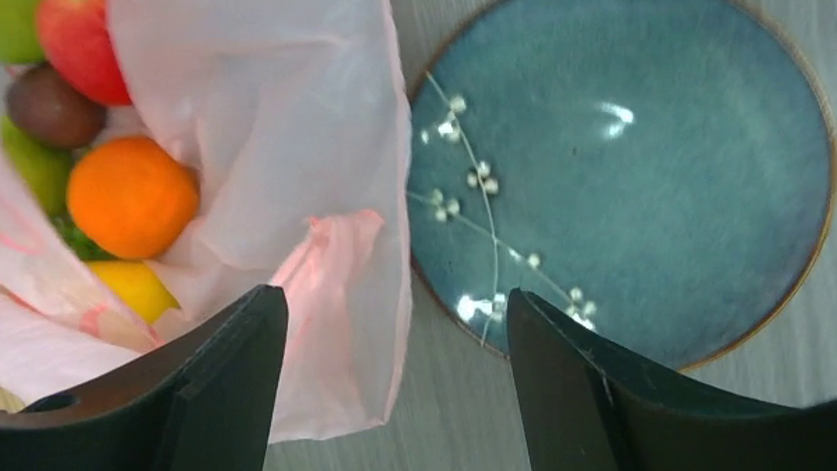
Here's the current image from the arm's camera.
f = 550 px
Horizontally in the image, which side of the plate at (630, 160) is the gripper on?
Left

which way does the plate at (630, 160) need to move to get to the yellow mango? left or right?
Left

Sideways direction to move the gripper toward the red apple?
Left

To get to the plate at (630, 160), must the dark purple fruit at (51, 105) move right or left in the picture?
Right

